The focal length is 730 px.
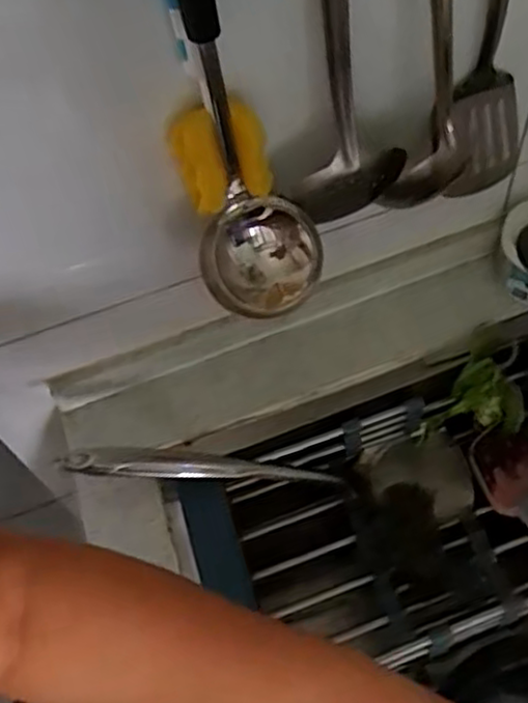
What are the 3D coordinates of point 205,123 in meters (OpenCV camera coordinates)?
(-0.036, -0.141, 0.442)

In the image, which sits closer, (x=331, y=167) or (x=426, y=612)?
(x=331, y=167)

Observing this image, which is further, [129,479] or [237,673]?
[129,479]

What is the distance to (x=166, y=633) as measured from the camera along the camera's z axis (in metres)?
0.385

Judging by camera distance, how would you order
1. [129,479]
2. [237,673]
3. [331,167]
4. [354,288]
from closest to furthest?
[237,673], [331,167], [129,479], [354,288]

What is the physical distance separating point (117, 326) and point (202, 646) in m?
0.313

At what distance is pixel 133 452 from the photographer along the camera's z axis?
0.617 meters

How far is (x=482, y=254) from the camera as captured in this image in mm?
710

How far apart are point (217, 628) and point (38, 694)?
0.298 feet

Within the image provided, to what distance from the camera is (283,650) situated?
0.384 m

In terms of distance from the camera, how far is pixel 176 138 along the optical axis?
0.462m

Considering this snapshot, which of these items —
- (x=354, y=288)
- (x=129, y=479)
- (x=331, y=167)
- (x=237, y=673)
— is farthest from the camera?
(x=354, y=288)

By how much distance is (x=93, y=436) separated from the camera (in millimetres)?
671

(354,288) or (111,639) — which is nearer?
(111,639)

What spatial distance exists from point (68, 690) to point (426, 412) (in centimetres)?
39.9

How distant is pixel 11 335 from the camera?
23.46 inches

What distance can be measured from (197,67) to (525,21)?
0.253 metres

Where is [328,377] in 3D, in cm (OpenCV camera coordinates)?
(5.9, 2.3, 67.1)

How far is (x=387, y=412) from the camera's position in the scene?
0.666 meters

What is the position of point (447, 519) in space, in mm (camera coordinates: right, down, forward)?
(169, 153, 682)

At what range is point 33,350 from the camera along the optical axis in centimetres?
61.9

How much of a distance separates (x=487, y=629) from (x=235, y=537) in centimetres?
23.2

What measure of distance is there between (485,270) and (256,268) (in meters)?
0.309
